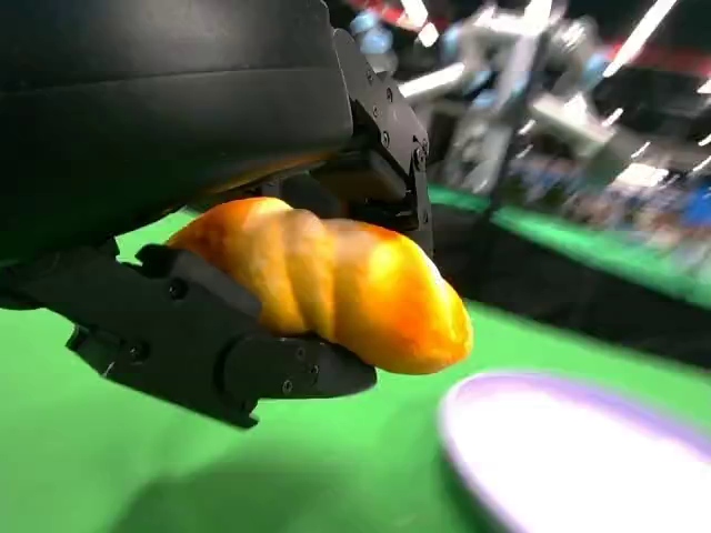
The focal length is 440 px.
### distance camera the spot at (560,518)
195 millimeters

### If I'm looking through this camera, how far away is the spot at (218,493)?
173 millimeters

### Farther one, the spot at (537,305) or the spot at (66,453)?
The spot at (537,305)

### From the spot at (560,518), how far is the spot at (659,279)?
834 millimeters

